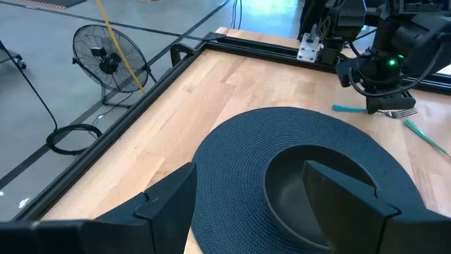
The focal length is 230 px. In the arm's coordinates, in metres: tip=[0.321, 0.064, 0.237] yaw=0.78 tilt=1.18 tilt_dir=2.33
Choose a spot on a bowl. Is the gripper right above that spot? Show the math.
Bowl: at (290, 192)
Going straight down, the gripper lands: below the image
Gap right in the image ≈ 0.097 m
Gap up in the image ≈ 0.129 m
Image right, in the arm's axes = (cos(yaw), sin(yaw)) = (cos(0.78), sin(0.78)) = (0.711, 0.703)
Image up, in the arm's axes = (-sin(yaw), cos(yaw)) = (-0.703, 0.711)
Move = gap right × image right + gap up × image up = 0.097 × (0.711, 0.703) + 0.129 × (-0.703, 0.711) = (-0.022, 0.160) m
Target = tip + move = (0.321, 0.064) + (-0.022, 0.160) = (0.299, 0.224) m
Distance to move = √((-0.022)² + 0.160²) = 0.162 m
Lined up (within 0.02 m)? 0.162 ≥ 0.02, so no
